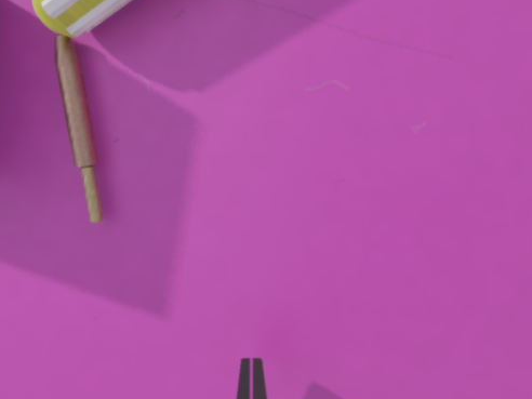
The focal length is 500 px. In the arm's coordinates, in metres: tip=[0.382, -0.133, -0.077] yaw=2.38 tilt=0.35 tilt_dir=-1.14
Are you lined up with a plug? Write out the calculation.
Plug: at (78, 120)
Spot straight below the gripper: (259, 354)
Error right in the picture ≈ -0.057 m
Error up in the picture ≈ 0.070 m
Picture right, in the arm's axes = (cos(yaw), sin(yaw)) = (cos(2.38), sin(2.38)) = (-0.724, 0.690)
Picture up, in the arm's axes = (-sin(yaw), cos(yaw)) = (-0.690, -0.724)
Move = error right × picture right + error up × picture up = -0.057 × (-0.724, 0.690) + 0.070 × (-0.690, -0.724) = (-0.007, -0.090) m
New position = tip + move = (0.382, -0.133) + (-0.007, -0.090) = (0.375, -0.223) m
Length of the move = √((-0.007)² + (-0.090)²) = 0.090 m
Lined up (within 0.02 m)? 0.090 ≥ 0.02, so no
